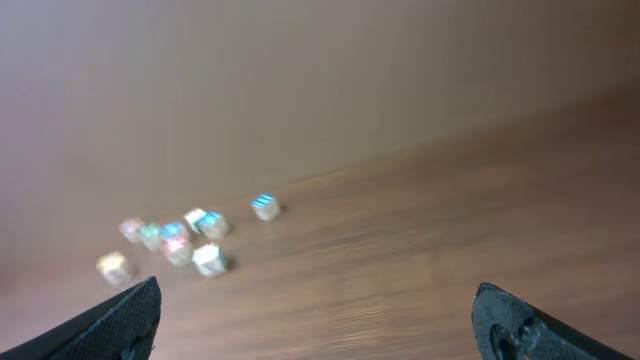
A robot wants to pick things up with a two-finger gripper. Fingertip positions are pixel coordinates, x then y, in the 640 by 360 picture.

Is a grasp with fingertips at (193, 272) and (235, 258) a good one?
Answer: Yes

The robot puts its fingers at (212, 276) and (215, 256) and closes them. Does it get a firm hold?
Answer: Yes

